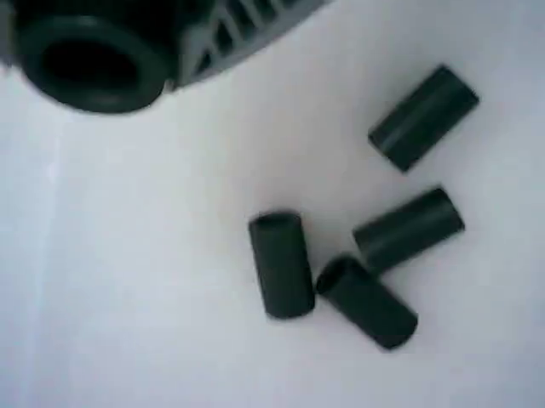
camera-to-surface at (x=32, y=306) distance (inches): 10.1
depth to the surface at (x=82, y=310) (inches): 10.1
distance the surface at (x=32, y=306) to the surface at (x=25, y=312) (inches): 0.2
